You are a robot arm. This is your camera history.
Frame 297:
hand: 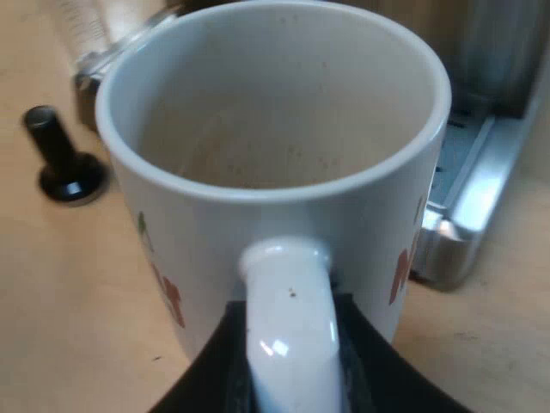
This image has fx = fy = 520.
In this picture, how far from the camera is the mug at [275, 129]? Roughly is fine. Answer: 17 cm from the camera.
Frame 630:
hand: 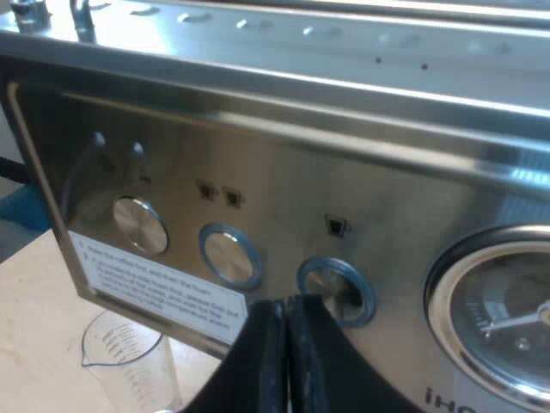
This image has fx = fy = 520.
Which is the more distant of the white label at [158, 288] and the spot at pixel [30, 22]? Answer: The white label at [158, 288], I'd say.
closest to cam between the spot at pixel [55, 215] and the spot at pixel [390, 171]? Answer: It looks like the spot at pixel [390, 171] is nearer.
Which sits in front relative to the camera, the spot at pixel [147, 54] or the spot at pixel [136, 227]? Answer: The nearer one is the spot at pixel [147, 54].
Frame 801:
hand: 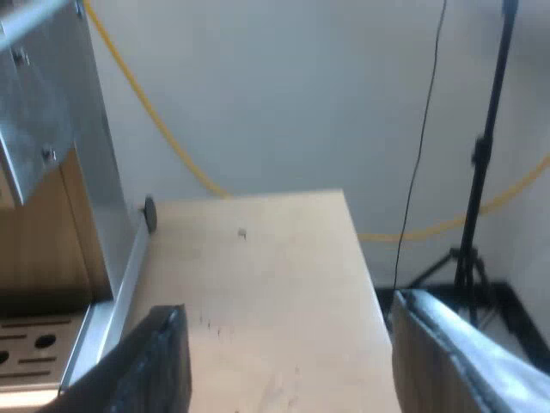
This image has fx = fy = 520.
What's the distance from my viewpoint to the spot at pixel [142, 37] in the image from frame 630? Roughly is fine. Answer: 12 cm from the camera.
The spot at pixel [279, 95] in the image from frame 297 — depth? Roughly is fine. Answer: Looks like 17 cm.
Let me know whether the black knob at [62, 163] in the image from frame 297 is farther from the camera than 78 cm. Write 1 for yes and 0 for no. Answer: 0
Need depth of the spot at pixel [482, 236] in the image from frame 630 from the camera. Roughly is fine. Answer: Roughly 10 cm from the viewpoint.
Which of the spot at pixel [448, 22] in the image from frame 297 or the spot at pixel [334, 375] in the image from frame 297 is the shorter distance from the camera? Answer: The spot at pixel [334, 375] in the image from frame 297 is closer to the camera.
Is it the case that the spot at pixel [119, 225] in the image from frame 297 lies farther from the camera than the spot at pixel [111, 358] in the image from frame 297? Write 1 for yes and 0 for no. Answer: 1
